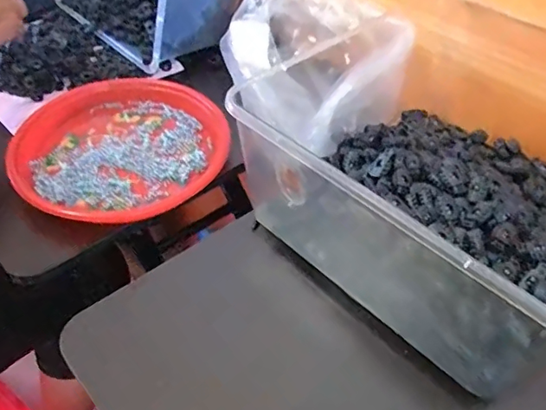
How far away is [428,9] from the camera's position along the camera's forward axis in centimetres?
60.6

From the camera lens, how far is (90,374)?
426mm

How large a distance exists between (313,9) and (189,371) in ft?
1.506

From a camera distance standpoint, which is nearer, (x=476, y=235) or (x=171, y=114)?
(x=476, y=235)

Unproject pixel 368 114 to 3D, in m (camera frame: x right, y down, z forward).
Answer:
(0.104, -0.100, 0.623)

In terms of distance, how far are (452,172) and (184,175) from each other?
0.870 ft

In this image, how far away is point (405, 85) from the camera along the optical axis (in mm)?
659

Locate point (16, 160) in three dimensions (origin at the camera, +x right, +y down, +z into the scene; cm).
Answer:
(-28.3, -4.9, 55.1)

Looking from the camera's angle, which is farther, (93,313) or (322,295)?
(322,295)

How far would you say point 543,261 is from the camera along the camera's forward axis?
1.381 ft

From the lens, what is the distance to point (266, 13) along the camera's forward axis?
26.67 inches

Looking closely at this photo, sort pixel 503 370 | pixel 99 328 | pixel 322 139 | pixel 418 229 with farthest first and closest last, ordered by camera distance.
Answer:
pixel 322 139 > pixel 99 328 > pixel 503 370 > pixel 418 229

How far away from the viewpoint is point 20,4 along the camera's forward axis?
2.010 ft

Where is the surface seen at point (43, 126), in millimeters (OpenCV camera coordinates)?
(-272, -93, 599)

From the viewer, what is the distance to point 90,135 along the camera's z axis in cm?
60.9

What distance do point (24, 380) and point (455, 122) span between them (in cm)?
90.7

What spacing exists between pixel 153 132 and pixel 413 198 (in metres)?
0.314

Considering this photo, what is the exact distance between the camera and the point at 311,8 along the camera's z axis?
67.5 cm

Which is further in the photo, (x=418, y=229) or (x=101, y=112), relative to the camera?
(x=101, y=112)

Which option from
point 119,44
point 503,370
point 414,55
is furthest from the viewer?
point 119,44

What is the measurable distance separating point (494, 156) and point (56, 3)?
68.8cm

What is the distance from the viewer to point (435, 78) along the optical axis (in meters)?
0.641

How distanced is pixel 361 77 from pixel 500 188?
0.181m
